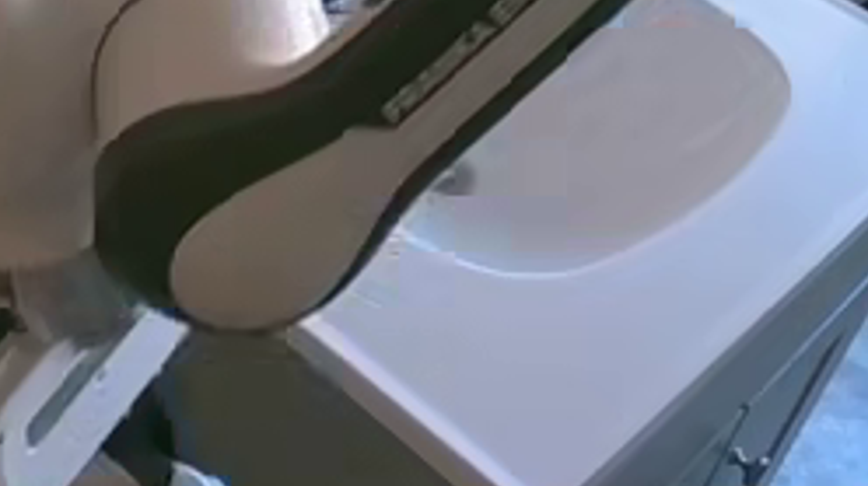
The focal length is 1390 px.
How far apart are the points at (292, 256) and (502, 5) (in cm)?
11.1
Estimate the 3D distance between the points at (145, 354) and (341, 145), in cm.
24.9
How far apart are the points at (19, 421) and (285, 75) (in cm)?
22.7
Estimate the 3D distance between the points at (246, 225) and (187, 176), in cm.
2.6
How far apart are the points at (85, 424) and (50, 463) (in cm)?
2.5
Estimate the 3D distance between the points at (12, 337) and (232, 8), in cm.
19.0
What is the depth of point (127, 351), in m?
0.660
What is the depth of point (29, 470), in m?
0.620
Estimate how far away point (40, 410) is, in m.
0.619
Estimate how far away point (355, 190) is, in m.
0.474
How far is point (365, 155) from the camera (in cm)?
46.9
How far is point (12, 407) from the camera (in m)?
0.597
